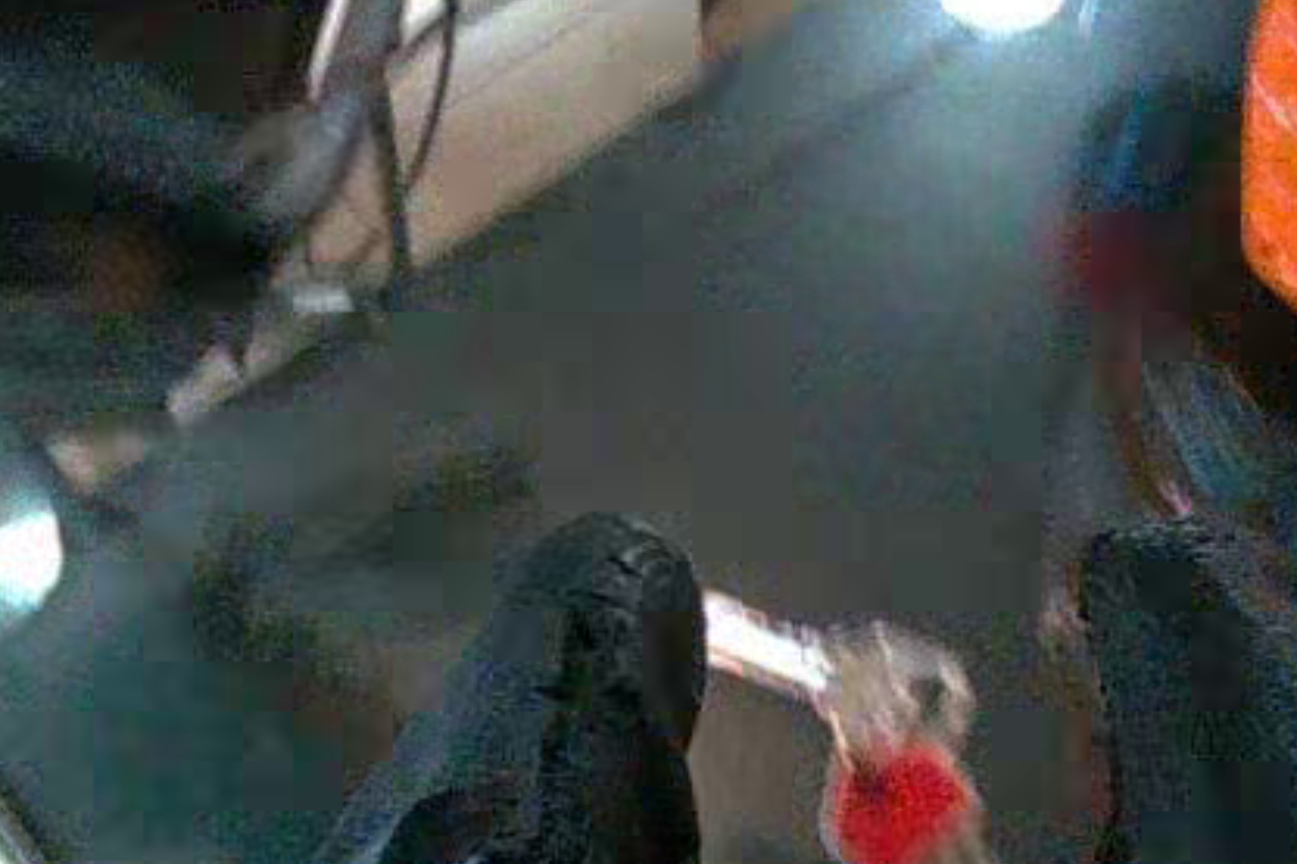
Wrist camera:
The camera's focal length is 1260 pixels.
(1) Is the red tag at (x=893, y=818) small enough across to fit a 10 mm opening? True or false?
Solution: false
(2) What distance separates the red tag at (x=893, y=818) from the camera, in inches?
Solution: It's 7 in away.
